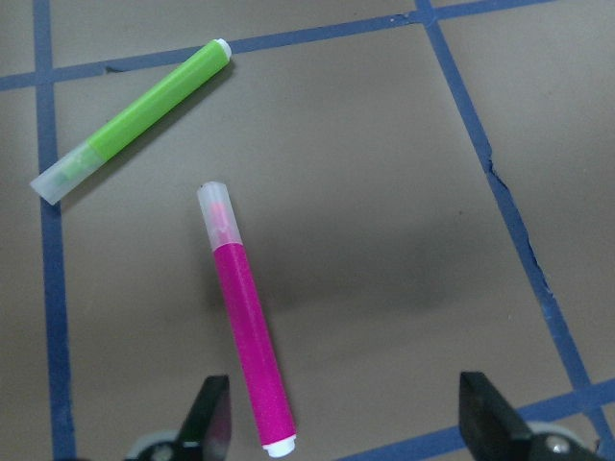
Lateral offset, tool tip to the pink pen at 257,357? No need to be exact.
left by 4cm
How far forward until the jaws are level with the pink pen at 257,357? No need to be exact.
4cm
